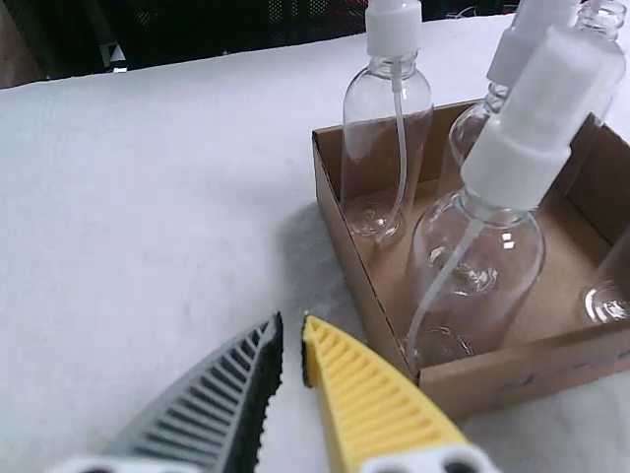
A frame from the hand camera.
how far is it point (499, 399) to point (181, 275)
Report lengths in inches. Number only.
7.3
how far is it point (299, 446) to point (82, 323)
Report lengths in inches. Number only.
5.5
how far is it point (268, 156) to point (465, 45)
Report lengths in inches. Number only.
9.8
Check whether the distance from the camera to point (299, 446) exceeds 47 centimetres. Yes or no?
no
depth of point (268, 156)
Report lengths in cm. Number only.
34.1
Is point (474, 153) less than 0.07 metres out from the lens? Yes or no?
no
